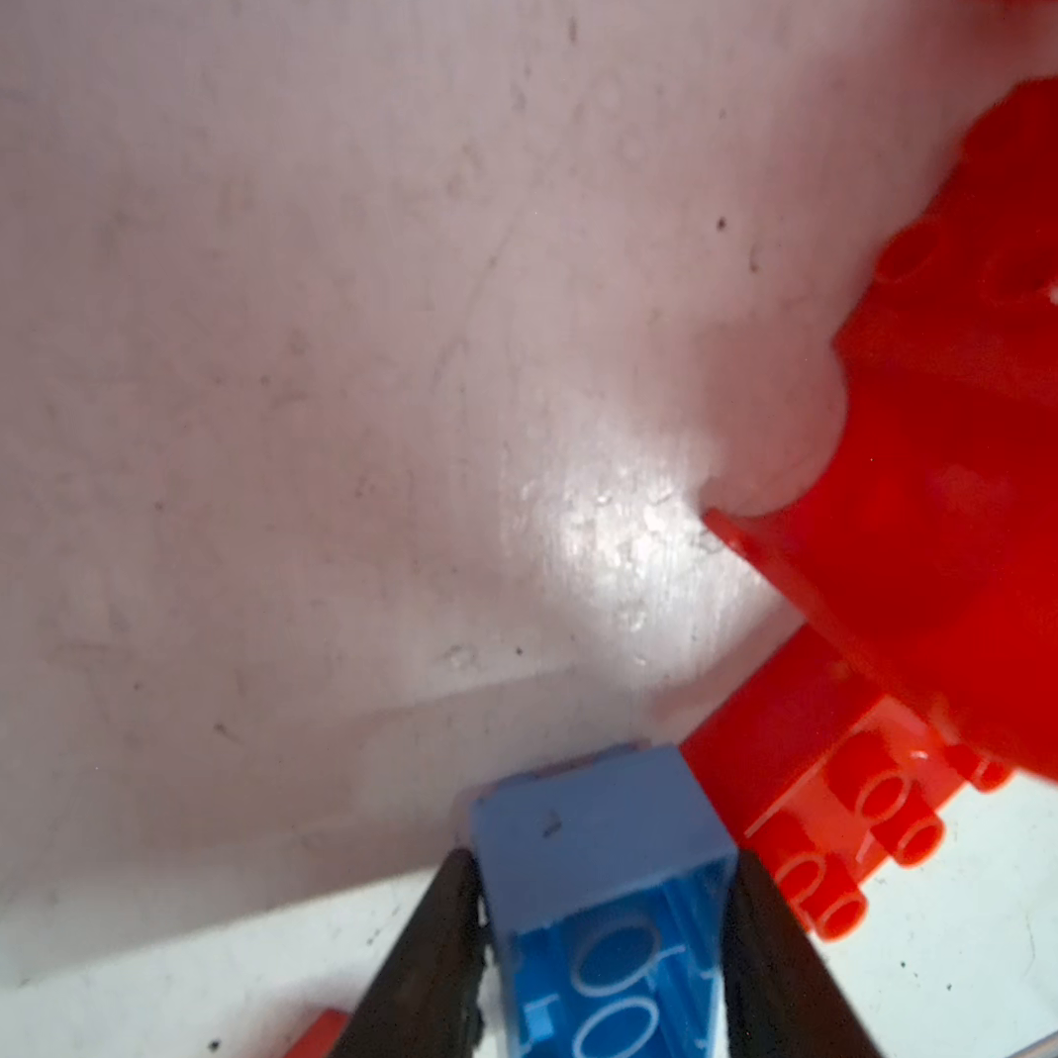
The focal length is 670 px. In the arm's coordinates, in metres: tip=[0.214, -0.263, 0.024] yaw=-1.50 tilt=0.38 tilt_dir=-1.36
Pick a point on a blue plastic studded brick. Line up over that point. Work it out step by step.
Blue plastic studded brick: pixel (603, 843)
Spot straight below the gripper: (595, 890)
Gap right in the image: about 0.000 m
Gap up in the image: about 0.012 m
Image right, in the arm's axes = (cos(yaw), sin(yaw)) = (cos(-1.50), sin(-1.50)) = (0.071, -0.997)
Image up, in the arm's axes = (-sin(yaw), cos(yaw)) = (0.997, 0.071)
Move = gap right * image right + gap up * image up = 0.000 * (0.071, -0.997) + 0.012 * (0.997, 0.071) = (0.012, 0.001) m
Target = tip + move = (0.214, -0.263) + (0.012, 0.001) = (0.226, -0.262) m
Distance to move = sqrt(0.012^2 + 0.001^2) = 0.012 m
Lined up to begin with (within 0.02 m)? 0.012 < 0.02, so yes
